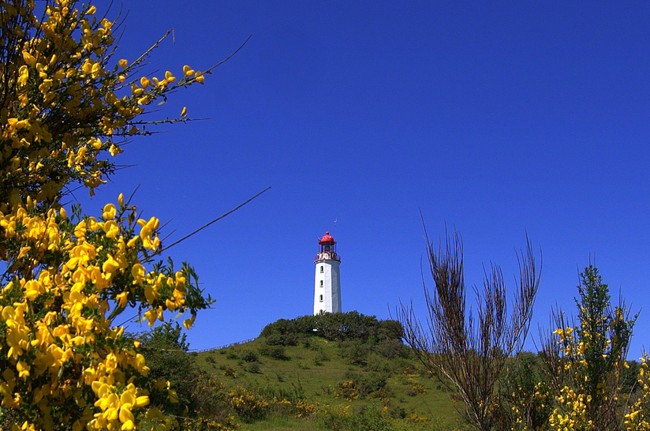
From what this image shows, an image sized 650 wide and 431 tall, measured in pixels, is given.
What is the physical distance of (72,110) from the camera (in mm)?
3486

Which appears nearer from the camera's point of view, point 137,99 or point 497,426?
point 137,99

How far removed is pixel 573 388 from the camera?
18.2ft

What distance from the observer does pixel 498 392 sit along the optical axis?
468cm

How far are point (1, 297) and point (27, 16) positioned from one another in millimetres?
1880

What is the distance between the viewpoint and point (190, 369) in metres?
5.26

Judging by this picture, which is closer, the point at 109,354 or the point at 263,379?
the point at 109,354

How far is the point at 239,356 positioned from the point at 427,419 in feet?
56.5

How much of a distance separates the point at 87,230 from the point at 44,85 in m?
1.38

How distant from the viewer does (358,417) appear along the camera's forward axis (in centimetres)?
2311

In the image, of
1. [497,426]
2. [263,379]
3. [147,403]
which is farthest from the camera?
[263,379]

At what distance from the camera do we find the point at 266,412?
2484cm

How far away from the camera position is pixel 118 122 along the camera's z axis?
370cm

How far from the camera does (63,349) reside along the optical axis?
186 cm

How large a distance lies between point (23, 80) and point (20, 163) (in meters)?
0.44

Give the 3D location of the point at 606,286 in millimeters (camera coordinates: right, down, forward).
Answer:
(3122, 799, 6659)

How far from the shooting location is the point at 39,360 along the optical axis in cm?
183

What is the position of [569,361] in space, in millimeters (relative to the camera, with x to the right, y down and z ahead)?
(2323, 1388, 5619)

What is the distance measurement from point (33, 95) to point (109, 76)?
1.84 feet

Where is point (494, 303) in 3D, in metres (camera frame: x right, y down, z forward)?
(1.35, 0.71, 4.77)

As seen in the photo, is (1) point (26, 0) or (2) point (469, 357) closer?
(1) point (26, 0)

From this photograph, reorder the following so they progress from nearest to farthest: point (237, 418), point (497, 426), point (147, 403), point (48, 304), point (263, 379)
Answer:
point (147, 403), point (48, 304), point (497, 426), point (237, 418), point (263, 379)

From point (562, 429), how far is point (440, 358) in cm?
125
